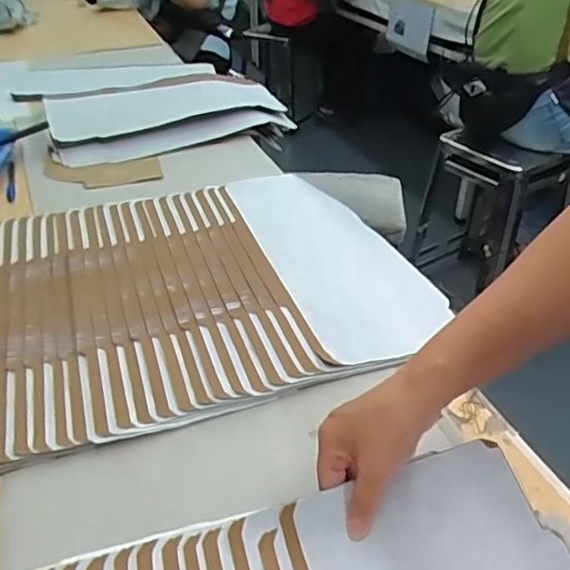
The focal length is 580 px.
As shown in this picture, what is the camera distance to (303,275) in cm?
68.7

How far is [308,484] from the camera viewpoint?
526 millimetres

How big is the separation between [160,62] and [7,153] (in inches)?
18.92

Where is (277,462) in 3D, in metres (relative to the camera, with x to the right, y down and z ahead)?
(-0.007, 0.160, 0.528)

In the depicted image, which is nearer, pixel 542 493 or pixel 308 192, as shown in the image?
pixel 542 493

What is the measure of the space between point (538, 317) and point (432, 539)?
0.560 ft

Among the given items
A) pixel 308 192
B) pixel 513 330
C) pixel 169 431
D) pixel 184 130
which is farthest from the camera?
pixel 184 130

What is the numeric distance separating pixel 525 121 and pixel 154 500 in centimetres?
129.5

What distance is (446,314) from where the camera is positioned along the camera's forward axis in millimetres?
650

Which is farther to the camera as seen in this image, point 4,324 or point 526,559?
point 4,324

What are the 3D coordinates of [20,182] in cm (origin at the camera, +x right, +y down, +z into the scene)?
(-41.2, -16.0, 91.1)

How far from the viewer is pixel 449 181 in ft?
6.05

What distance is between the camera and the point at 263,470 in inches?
20.64

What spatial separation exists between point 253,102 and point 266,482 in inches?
28.28

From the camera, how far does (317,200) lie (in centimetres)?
82.6

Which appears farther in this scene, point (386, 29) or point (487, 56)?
point (386, 29)

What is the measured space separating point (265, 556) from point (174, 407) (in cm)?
16.1

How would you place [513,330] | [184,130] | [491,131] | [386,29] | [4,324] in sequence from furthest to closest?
[386,29] → [491,131] → [184,130] → [4,324] → [513,330]

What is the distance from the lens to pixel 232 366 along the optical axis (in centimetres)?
56.5

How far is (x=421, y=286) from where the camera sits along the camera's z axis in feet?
2.24

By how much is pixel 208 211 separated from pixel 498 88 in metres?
0.97

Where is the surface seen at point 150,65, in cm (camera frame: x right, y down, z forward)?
(-29.6, -48.3, 128.7)

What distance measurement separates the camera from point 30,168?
36.63 inches
